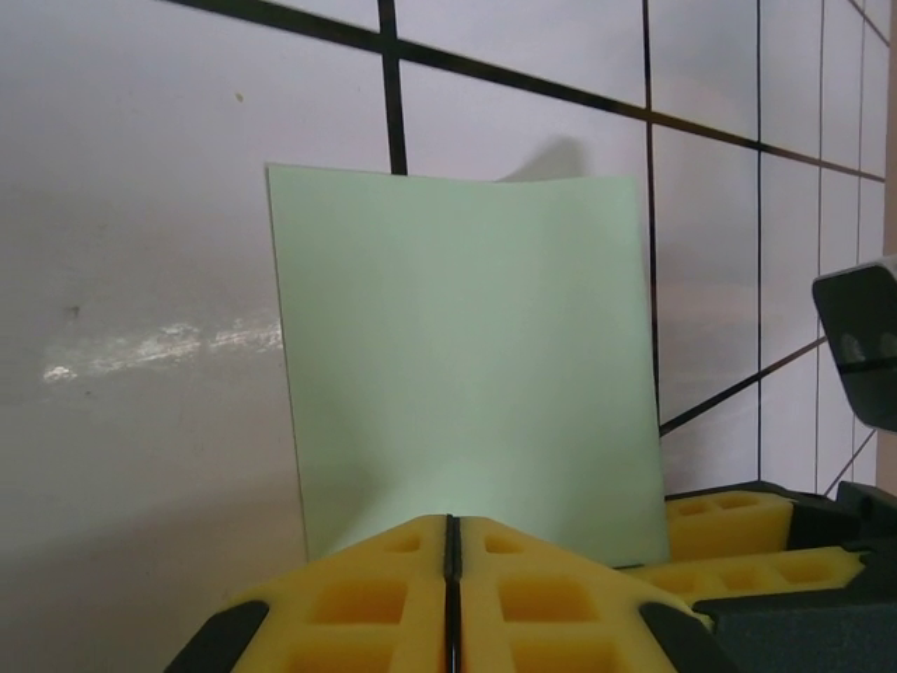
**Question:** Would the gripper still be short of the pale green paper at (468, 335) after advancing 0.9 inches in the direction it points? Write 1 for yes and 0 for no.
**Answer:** 1

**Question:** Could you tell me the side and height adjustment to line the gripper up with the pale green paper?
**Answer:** Right 0.1 inches and up 0.8 inches.

